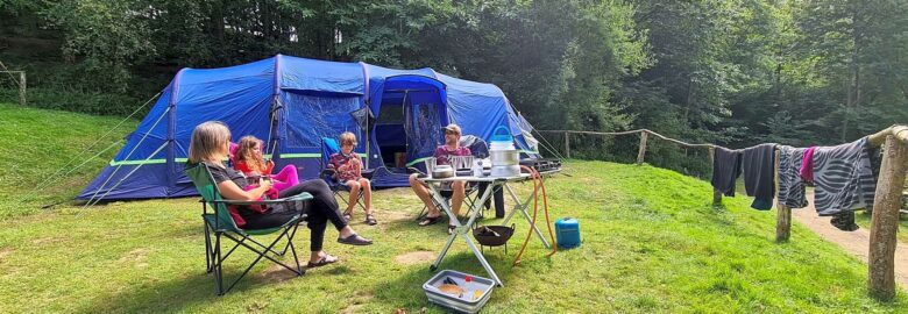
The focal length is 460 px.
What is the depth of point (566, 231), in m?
3.176
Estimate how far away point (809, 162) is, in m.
3.258
